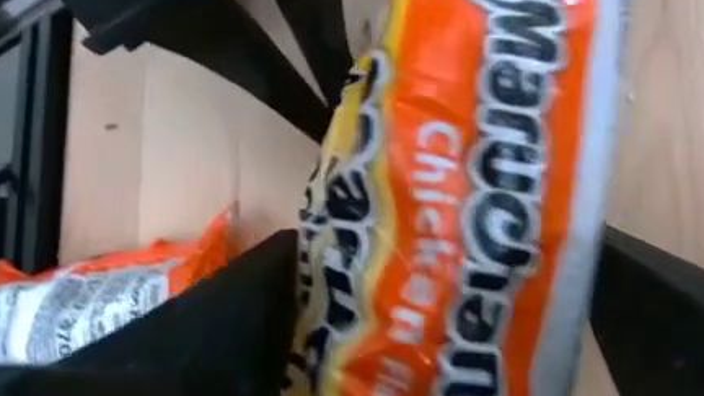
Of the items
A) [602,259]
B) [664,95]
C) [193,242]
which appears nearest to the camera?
[602,259]

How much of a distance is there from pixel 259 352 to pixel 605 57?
0.070m

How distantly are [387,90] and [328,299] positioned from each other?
35 millimetres

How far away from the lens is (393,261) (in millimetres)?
81

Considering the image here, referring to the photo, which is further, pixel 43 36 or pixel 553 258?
pixel 43 36

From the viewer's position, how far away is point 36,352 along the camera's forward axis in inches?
6.78

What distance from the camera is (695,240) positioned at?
12.3 centimetres

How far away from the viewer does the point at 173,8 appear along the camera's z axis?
11.7cm

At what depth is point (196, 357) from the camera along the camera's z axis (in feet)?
0.207

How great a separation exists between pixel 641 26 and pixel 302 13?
0.088 m

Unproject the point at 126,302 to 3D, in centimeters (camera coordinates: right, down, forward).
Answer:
(-6.8, 3.1, 16.5)

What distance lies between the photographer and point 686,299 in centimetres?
7.1

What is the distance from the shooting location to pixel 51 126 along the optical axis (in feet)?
0.753

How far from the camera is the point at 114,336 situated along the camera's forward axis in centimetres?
6.7

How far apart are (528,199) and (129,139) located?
0.580 feet

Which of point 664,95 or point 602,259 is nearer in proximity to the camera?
point 602,259

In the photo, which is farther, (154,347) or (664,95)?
(664,95)

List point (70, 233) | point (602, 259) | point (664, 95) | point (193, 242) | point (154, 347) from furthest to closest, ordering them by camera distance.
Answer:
point (70, 233), point (193, 242), point (664, 95), point (602, 259), point (154, 347)

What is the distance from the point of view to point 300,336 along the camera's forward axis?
3.55 inches

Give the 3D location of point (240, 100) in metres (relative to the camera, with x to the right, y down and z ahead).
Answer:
(-0.039, -0.035, 0.189)

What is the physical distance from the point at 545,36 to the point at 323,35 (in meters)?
0.072

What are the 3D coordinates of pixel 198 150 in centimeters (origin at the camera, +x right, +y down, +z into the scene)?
(-5.6, -1.7, 19.6)
